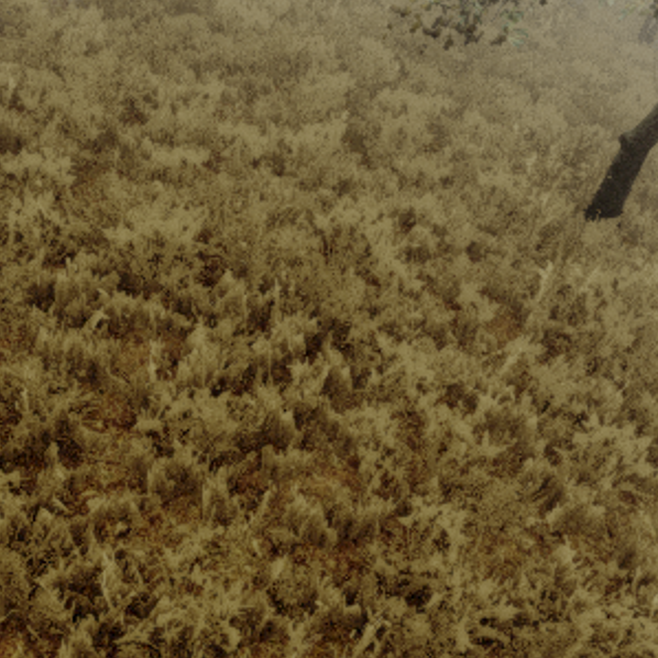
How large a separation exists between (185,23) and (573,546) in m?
6.85

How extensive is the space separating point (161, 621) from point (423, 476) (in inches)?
80.5

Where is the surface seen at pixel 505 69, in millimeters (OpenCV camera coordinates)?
(2661, -3922, 10044)

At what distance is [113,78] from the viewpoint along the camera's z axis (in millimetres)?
6769

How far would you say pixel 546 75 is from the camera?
10630mm

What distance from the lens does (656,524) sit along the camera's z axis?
496 centimetres

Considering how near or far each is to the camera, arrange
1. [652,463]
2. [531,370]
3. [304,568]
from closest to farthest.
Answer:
[304,568]
[652,463]
[531,370]

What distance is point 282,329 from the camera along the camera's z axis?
204 inches

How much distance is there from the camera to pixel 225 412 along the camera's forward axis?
431 centimetres

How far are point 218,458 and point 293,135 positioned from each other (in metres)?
3.83

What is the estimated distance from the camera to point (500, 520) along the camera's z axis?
14.5 feet

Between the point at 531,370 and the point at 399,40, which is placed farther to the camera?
the point at 399,40

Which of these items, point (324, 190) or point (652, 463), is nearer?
point (652, 463)

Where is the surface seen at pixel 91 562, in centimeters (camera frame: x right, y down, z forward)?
(-119, 118, 396)

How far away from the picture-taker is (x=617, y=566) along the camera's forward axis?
13.8 ft

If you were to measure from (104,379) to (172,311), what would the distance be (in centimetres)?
79

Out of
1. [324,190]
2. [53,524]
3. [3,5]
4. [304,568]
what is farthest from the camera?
[3,5]

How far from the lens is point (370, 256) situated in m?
5.89

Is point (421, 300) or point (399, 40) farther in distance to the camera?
point (399, 40)

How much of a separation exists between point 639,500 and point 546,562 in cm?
123

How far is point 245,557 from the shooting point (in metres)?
4.12

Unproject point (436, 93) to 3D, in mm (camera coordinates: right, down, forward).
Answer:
(1422, -3079, 8828)

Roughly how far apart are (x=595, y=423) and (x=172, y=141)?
4749mm
